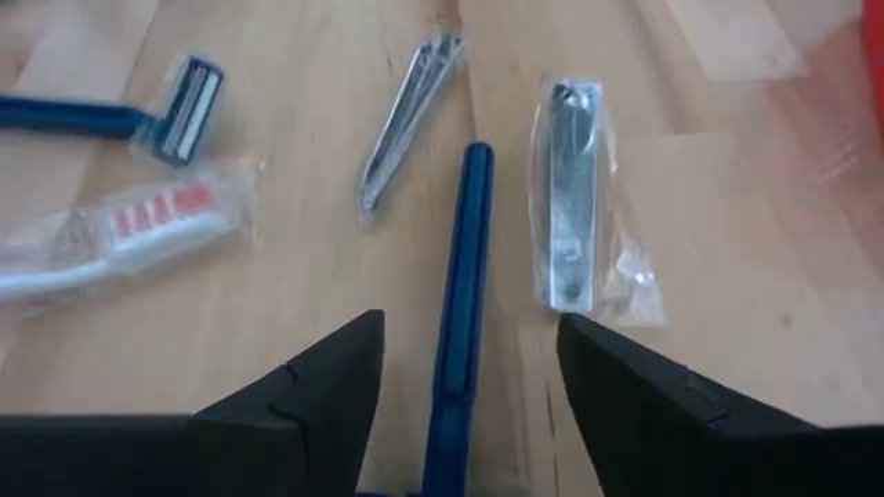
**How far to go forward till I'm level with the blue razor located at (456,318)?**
0.7 centimeters along the approach axis.

